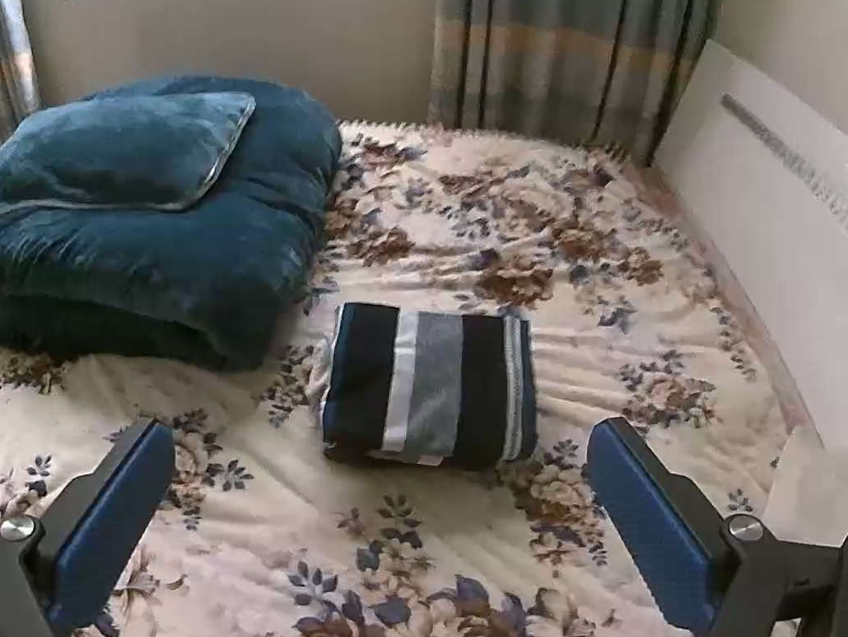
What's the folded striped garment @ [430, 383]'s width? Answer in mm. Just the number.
299
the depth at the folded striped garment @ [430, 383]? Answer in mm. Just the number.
678
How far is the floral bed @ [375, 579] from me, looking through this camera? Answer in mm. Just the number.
582
